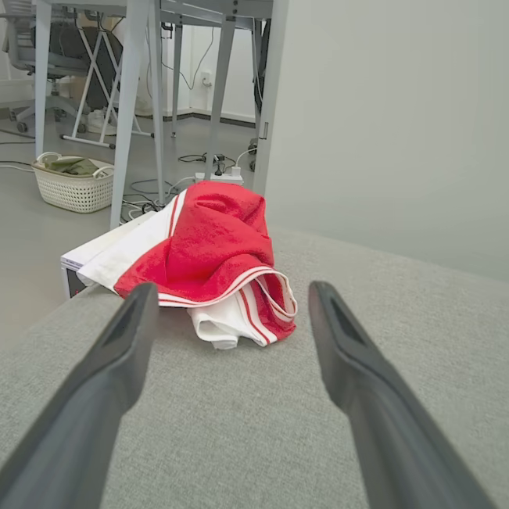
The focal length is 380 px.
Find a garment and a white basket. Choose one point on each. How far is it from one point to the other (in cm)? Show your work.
Garment: at (211, 257), depth: about 34.5 cm
White basket: at (75, 184), depth: about 136.0 cm
Offset in the image plane: about 58.2 cm
Depth offset = 136.0 - 34.5 = 101.5 cm
Straight-line distance = sqrt(offset in the image plane^2 + depth offset^2) = sqrt(58.2^2 + 101.5^2) = 117.0 cm
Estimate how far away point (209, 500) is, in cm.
22.0
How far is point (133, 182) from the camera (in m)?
1.75
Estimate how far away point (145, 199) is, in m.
1.59
